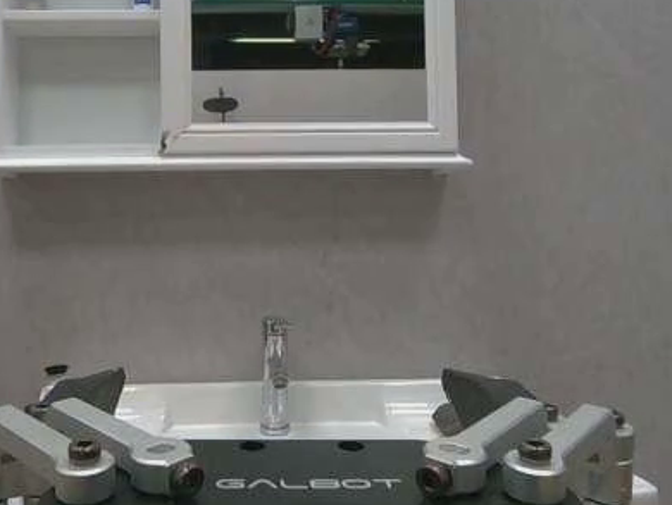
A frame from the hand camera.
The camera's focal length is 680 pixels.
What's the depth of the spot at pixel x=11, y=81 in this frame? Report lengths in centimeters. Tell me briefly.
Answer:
The spot at pixel x=11, y=81 sits about 103.2 centimetres away.
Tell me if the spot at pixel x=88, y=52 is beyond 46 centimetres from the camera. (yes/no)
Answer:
yes
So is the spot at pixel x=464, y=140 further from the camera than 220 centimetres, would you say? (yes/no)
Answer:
no
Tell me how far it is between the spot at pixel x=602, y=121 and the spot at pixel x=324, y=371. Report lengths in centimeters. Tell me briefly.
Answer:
The distance is about 65.9 centimetres.
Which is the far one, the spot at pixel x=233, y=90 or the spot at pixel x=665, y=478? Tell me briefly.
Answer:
My answer is the spot at pixel x=665, y=478.
